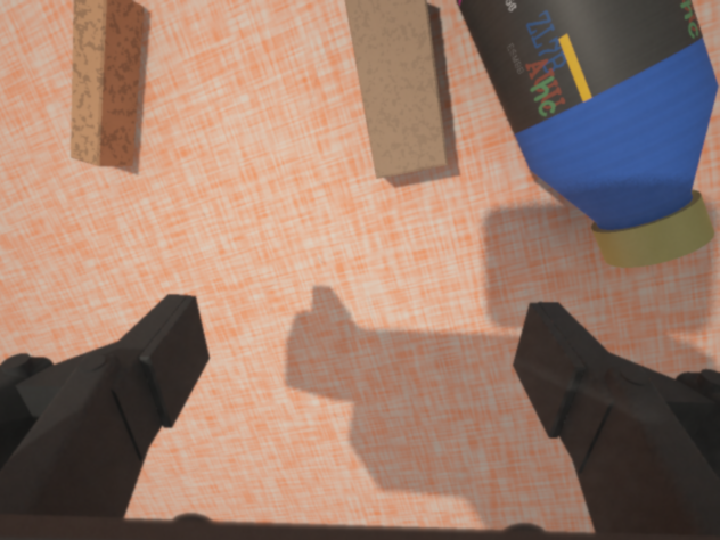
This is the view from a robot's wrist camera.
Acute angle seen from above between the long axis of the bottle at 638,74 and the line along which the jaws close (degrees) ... 61°
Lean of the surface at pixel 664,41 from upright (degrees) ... 71°
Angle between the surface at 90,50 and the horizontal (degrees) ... 0°
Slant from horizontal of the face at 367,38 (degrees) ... 0°
